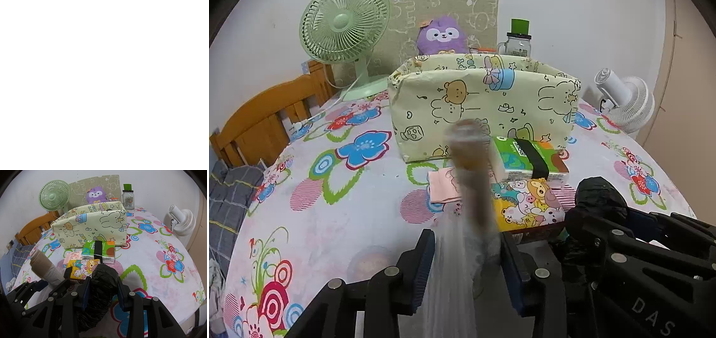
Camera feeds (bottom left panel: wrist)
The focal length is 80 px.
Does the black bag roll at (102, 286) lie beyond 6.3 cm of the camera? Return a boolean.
true
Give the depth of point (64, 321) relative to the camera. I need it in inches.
The camera is 1.6 in from point (64, 321).
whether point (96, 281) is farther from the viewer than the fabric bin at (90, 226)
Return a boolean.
false
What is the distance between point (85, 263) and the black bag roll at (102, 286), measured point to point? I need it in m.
Around 0.078 m.
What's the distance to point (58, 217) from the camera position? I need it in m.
The camera is 0.578 m from point (58, 217).
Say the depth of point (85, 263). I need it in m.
Close to 0.160 m.
